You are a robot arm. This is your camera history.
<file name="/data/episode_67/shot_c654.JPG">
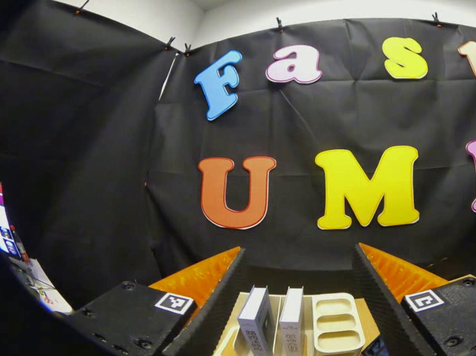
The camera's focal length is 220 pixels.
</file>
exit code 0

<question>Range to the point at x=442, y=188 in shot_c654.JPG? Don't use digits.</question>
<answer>Eighteen inches</answer>
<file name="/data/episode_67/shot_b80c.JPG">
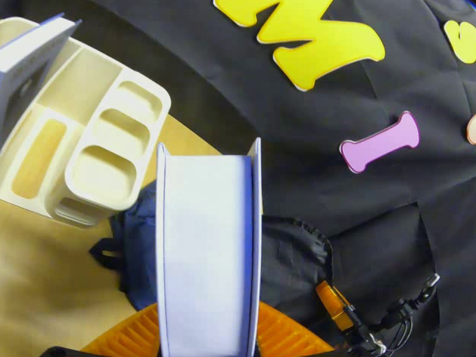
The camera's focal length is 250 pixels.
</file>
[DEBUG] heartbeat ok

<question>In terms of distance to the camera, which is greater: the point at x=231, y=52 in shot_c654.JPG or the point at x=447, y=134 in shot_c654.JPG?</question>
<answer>The point at x=231, y=52 in shot_c654.JPG</answer>
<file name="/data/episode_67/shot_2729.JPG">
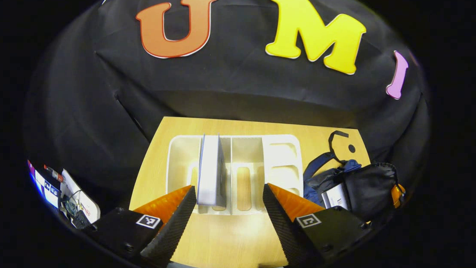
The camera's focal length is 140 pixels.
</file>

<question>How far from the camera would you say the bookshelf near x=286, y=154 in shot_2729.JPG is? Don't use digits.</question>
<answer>Thirteen inches</answer>
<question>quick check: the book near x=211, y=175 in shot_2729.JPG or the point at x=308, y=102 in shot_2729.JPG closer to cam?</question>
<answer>The book near x=211, y=175 in shot_2729.JPG</answer>
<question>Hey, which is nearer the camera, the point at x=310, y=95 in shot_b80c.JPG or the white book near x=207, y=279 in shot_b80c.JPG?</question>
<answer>The white book near x=207, y=279 in shot_b80c.JPG</answer>
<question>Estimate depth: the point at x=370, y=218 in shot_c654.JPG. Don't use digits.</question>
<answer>Twenty-two inches</answer>
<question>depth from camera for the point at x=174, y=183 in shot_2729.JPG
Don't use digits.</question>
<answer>Thirteen inches</answer>
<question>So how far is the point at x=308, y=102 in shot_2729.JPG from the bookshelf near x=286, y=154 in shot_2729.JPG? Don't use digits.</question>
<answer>Eleven inches</answer>
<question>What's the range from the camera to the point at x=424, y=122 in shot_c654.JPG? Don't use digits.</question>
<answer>Nineteen inches</answer>
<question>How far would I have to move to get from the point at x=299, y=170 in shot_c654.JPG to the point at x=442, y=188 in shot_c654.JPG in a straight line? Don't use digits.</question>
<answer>Nineteen inches</answer>
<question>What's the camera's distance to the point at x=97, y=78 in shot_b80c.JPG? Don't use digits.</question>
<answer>Twelve inches</answer>
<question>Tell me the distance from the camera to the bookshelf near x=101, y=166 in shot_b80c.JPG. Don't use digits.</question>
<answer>Ten inches</answer>
